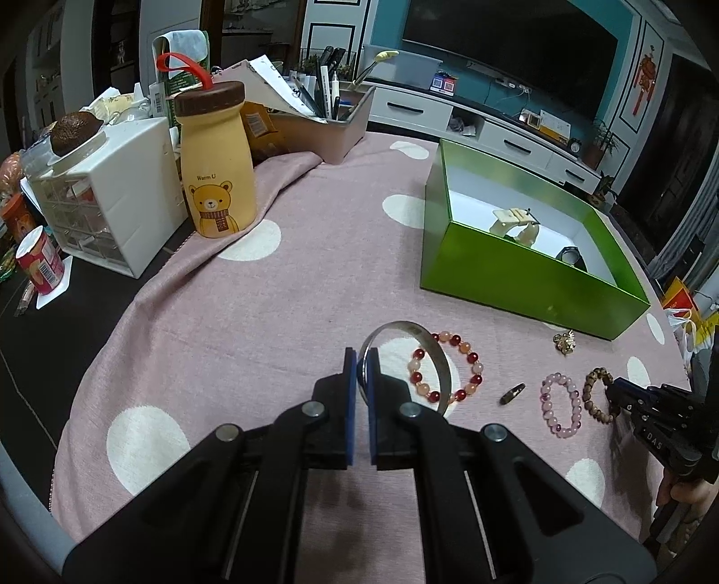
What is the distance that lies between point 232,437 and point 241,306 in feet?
0.490

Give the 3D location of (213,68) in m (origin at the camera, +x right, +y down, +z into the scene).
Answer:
(-0.252, -0.373, 0.315)

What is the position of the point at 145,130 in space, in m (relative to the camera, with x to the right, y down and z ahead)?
(-0.176, -0.127, 0.149)

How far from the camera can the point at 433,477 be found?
0.047 metres

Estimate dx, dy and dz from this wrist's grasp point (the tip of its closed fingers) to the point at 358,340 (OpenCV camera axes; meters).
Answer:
(0.000, 0.005, 0.063)

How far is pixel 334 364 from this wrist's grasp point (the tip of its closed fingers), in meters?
0.056

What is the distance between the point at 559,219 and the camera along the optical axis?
13.43 inches

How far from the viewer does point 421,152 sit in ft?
1.469

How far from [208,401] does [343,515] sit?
107 mm

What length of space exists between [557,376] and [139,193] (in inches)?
15.49

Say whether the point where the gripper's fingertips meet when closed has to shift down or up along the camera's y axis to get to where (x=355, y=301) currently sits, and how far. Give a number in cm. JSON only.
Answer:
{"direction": "up", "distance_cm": 2.2}

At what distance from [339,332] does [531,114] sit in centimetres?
230.5

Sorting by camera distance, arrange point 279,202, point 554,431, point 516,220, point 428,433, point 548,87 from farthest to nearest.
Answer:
point 548,87 → point 279,202 → point 516,220 → point 554,431 → point 428,433

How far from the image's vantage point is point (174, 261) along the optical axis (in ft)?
0.640

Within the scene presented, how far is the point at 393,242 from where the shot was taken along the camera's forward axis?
0.887ft

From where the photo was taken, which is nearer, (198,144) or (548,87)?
(198,144)

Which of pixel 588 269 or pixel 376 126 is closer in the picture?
pixel 588 269

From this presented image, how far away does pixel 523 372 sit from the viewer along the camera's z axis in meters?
0.193

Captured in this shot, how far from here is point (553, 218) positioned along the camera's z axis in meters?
0.344

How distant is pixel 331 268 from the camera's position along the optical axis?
23.5 cm

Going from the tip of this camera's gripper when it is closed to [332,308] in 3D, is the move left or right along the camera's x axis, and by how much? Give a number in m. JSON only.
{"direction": "left", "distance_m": 0.020}

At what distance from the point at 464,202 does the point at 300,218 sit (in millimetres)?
222

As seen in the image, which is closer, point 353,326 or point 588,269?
point 353,326

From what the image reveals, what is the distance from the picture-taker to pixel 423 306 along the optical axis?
22.4 cm

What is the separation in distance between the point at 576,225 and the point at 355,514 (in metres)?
0.474

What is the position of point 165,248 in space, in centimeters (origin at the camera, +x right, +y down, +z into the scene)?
(-19.2, -3.6, 22.2)

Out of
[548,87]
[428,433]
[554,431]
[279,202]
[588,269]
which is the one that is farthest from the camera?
[548,87]
